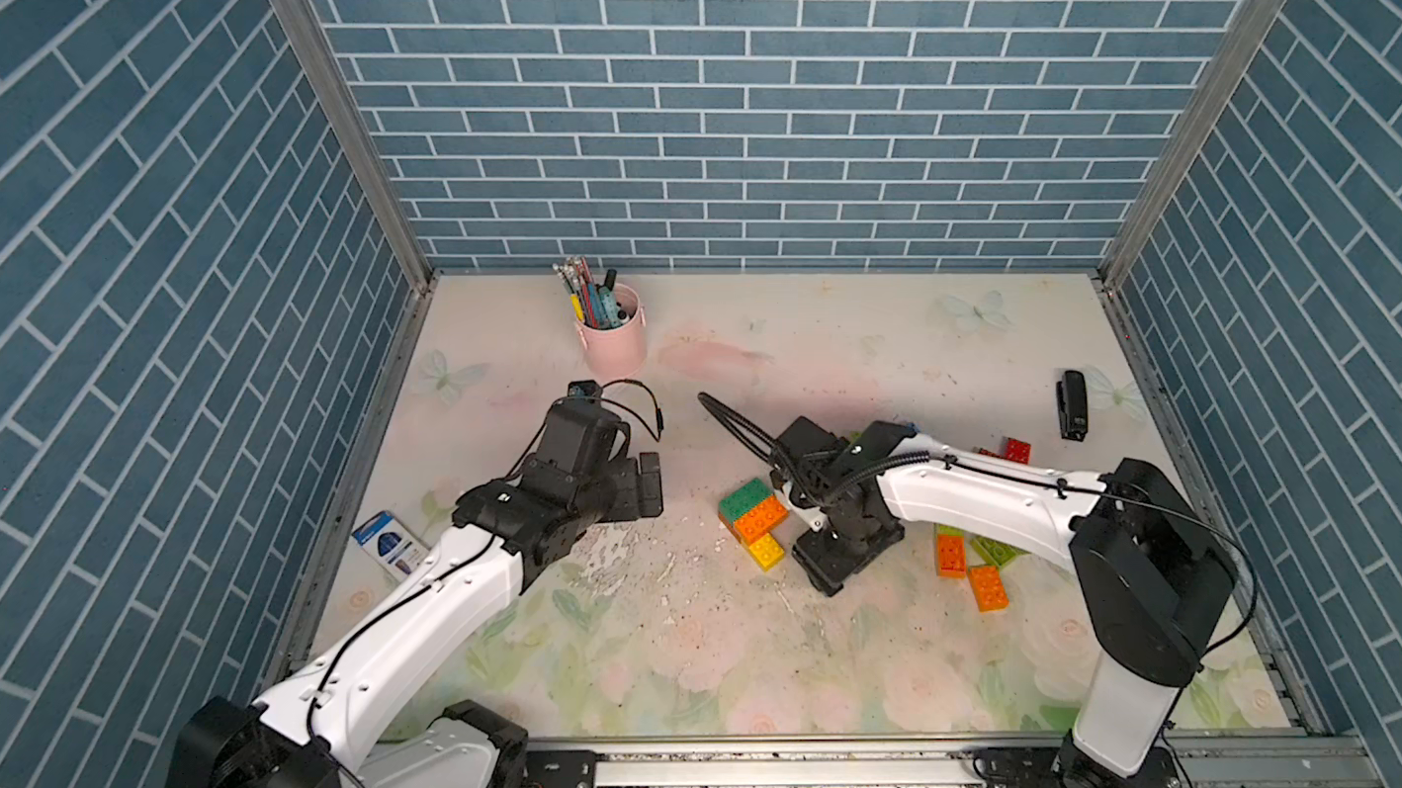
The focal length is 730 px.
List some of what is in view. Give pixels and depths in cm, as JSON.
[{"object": "blue white card box", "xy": [369, 529], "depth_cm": 92.3}, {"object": "black small box", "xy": [1068, 395], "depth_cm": 104.4}, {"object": "orange lego brick", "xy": [951, 556], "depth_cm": 90.8}, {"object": "orange lego brick", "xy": [990, 592], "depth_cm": 87.3}]
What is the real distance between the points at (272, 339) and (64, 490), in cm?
29.7
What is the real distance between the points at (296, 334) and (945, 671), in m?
0.895
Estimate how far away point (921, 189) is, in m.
1.137
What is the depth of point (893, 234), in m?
1.215
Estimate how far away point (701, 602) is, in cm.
88.6
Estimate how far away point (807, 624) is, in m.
0.866
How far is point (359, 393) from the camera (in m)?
1.085
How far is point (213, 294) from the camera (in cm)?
77.8
